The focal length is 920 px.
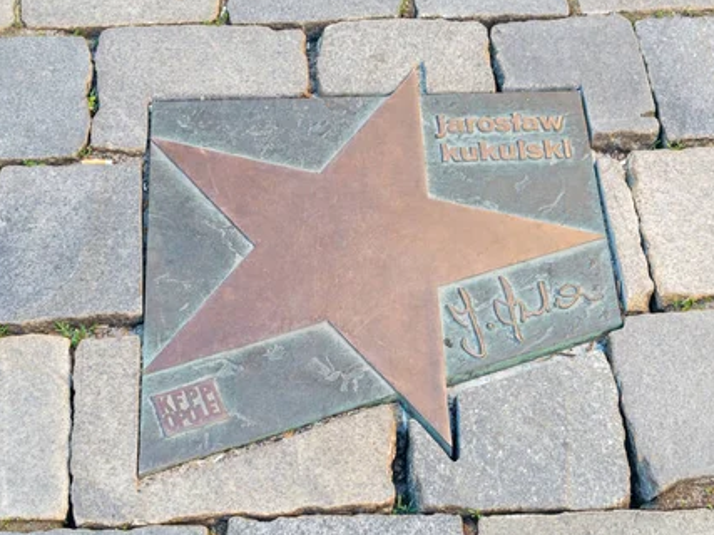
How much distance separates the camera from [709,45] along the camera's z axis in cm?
278

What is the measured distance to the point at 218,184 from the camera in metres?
2.46

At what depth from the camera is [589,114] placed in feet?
8.60

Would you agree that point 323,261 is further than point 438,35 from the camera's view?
No

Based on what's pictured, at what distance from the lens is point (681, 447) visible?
2.21 metres

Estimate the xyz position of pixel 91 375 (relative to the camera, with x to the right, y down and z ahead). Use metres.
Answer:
(-0.66, 0.27, 2.29)

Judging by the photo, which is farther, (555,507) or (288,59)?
(288,59)

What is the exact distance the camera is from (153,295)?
2.35 m

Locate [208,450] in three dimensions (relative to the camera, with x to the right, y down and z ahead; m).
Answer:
(-0.35, 0.43, 2.19)

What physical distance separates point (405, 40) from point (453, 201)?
608mm

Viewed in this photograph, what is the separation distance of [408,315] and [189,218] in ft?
2.08

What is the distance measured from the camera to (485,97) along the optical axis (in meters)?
2.63

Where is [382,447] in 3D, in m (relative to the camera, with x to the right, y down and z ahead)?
(0.06, 0.43, 2.22)

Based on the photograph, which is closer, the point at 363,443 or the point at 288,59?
the point at 363,443

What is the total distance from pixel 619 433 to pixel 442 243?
2.11 feet

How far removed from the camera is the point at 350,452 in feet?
7.26

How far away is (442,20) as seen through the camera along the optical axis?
2809 mm

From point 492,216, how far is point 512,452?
619mm

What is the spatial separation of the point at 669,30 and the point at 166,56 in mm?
1524

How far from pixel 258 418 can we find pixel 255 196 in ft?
1.95

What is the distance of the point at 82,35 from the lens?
9.12 ft
